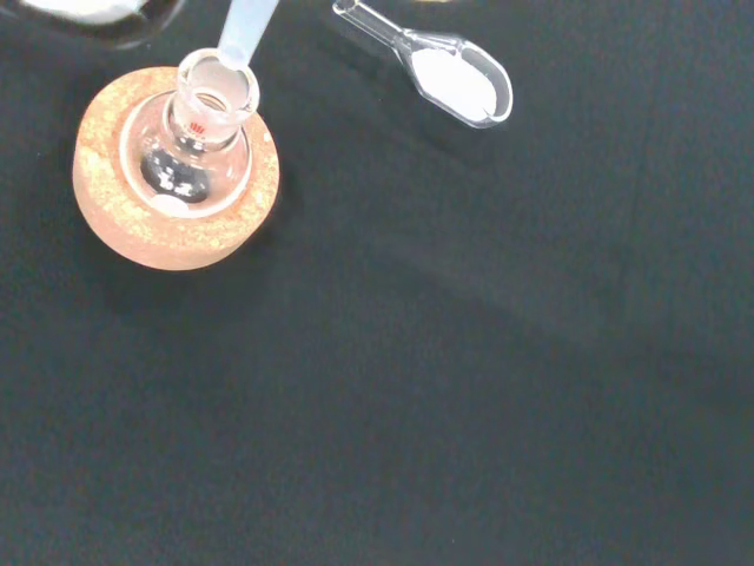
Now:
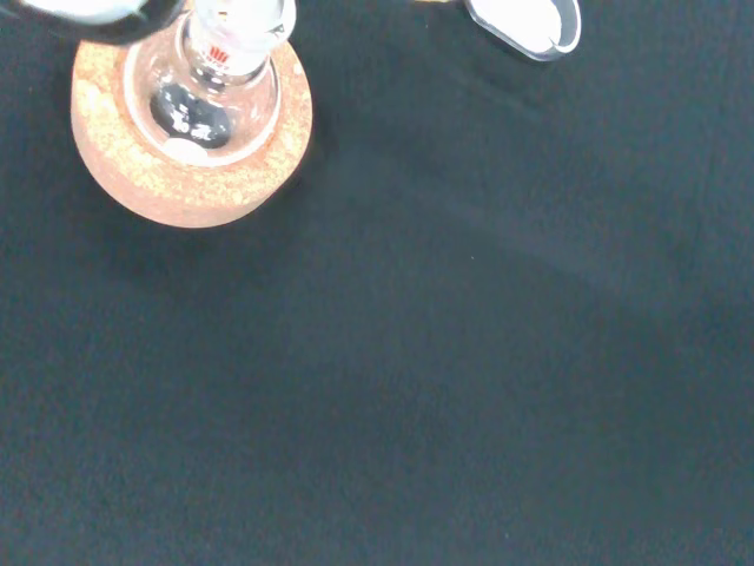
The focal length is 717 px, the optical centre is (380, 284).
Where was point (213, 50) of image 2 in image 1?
[192, 124]
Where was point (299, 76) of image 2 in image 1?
[268, 142]
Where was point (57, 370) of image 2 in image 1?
[56, 393]
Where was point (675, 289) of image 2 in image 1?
[603, 325]
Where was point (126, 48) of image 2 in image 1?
[122, 121]
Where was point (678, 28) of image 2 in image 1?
[601, 99]
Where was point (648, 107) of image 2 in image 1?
[576, 167]
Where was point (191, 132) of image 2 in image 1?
[175, 190]
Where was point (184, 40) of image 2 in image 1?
[169, 116]
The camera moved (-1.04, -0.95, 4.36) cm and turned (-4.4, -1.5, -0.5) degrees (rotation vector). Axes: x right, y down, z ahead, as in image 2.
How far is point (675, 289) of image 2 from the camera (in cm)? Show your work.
In image 1: (603, 325)
Lens distortion: small
Corrected for the turn = (603, 325) rotated by (4.4, 1.5, 0.5) degrees = (623, 272)
Disparity in x = 623 - 675 = -52 px
Pixels from centre = 623 - 380 = 243 px
Depth = (focal length × move right - pixels from centre × move ahead) / disparity = (717 × (-1.04) - 243 × 4.36) / (-52) = (-745.68 - 1059.48) / (-52) = -1805.16 / (-52) = 34.7 cm
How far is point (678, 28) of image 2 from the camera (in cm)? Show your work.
In image 1: (601, 99)
Lens distortion: small
Corrected for the turn = (601, 99) rotated by (4.4, 1.5, 0.5) degrees = (629, 39)
Disparity in x = 629 - 678 = -49 px
Pixels from centre = 629 - 380 = 249 px
Depth = (focal length × move right - pixels from centre × move ahead) / disparity = (717 × (-1.04) - 249 × 4.36) / (-49) = (-745.68 - 1085.64) / (-49) = -1831.32 / (-49) = 37.4 cm
